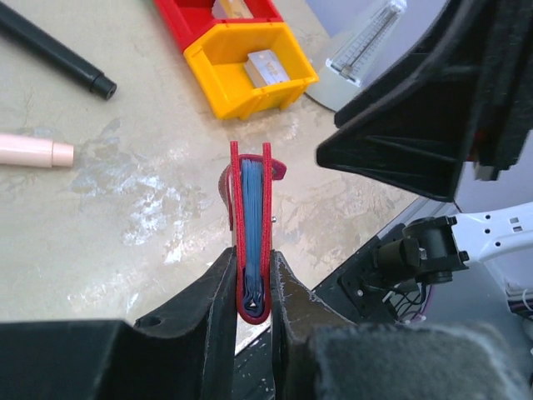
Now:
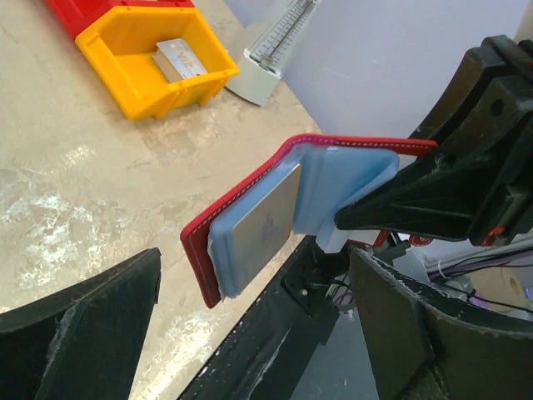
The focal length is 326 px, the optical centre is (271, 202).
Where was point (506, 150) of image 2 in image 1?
moved
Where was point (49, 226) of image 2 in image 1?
[148, 200]
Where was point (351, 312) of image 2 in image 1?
[407, 322]
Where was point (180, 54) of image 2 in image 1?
[267, 64]
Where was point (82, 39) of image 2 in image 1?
[188, 52]
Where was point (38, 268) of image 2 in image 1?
[137, 232]
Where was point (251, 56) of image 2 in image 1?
[332, 65]
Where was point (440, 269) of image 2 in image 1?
[525, 300]
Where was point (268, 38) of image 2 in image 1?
[350, 48]
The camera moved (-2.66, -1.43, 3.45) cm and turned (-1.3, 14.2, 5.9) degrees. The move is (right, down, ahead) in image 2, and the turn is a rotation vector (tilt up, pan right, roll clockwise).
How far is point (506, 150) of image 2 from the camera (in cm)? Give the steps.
Match in image 1: it moved, so can't triangulate
Depth ≈ 15.0 cm
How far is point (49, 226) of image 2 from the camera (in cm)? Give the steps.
Match in image 1: (148, 200)
Lens distortion: small
Without the rotation = (148, 200) rotated by (1.3, -14.2, -5.9) degrees = (44, 211)
Parallax in y = 211 - 226 = -15 px
Pixels from centre = 211 - 202 = 9 px
Depth = (focal length · move down - pixels from centre · move ahead) / parallax = (326 · (-1.43) - 9 · 3.45) / (-15) = (-466.18 - 31.05) / (-15) = -497.23 / (-15) = 33.1 cm
